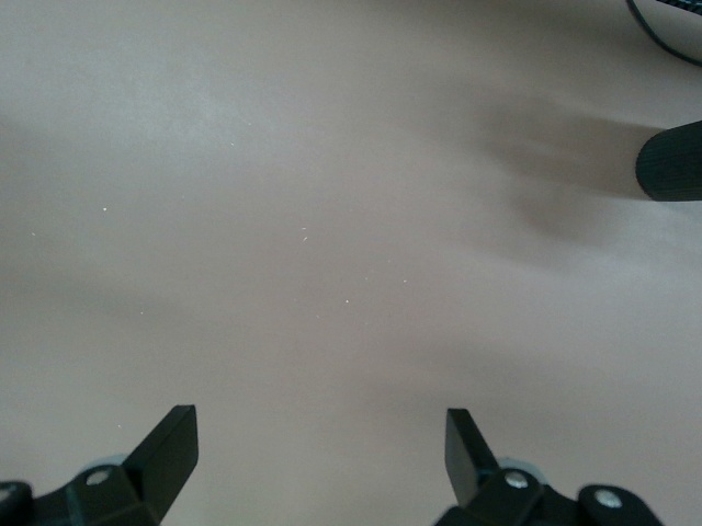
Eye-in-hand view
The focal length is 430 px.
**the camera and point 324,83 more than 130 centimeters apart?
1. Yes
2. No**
2

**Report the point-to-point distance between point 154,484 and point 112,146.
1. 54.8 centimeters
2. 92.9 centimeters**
1

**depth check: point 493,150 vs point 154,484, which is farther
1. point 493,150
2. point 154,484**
1

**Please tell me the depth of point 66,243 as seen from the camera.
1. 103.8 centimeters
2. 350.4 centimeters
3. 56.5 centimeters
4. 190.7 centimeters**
3

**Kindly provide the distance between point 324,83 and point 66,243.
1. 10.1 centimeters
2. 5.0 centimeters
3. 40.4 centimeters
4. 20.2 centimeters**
3

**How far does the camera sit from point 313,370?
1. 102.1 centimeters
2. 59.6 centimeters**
2

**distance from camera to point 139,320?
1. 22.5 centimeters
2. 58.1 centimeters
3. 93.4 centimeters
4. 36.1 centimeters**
2

